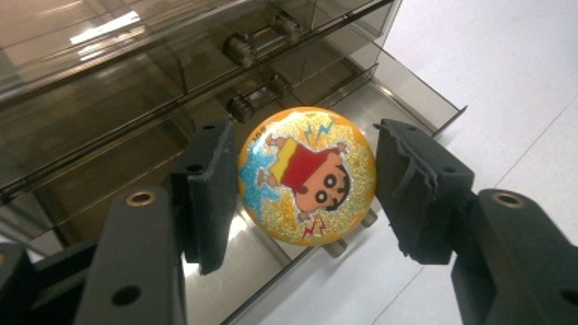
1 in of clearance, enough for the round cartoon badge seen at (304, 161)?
no
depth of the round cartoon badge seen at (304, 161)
The round cartoon badge seen at (304, 161) sits 93 mm from the camera.
